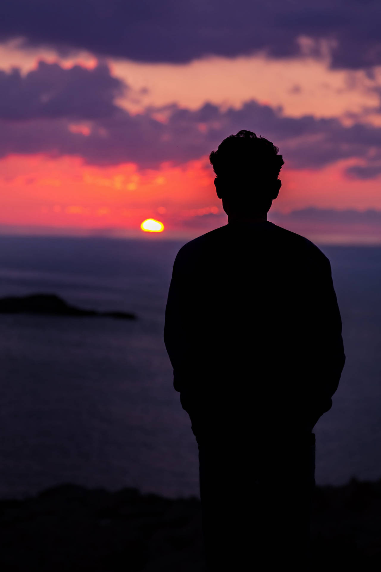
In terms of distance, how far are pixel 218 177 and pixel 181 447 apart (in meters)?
43.3

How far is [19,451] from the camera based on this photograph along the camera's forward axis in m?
38.9

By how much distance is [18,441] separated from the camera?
4091cm

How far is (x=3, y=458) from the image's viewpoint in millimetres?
37000

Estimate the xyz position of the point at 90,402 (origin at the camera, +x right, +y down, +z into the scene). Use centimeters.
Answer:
(-1038, 1208, 5347)

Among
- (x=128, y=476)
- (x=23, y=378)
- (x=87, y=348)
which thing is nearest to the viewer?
(x=128, y=476)

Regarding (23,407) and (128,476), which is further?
(23,407)

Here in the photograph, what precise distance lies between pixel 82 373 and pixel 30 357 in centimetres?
906

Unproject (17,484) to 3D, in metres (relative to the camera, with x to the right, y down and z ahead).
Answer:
(-11.11, 12.76, 33.12)

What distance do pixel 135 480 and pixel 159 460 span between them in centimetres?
476

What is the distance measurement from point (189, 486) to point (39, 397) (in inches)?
995

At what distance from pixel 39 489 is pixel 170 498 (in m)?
22.1

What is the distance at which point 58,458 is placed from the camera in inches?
1554

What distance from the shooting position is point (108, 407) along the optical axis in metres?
51.8

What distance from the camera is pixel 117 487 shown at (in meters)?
34.8

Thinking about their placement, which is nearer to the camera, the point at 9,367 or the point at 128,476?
the point at 128,476

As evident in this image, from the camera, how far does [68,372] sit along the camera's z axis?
2522 inches

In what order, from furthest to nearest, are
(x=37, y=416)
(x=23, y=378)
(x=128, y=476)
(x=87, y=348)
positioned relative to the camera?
(x=87, y=348), (x=23, y=378), (x=37, y=416), (x=128, y=476)

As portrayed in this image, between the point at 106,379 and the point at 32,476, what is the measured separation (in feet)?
89.8

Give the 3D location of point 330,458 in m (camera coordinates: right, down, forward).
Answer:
(11.50, 14.12, 42.38)

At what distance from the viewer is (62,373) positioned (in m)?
63.1

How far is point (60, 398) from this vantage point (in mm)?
53781
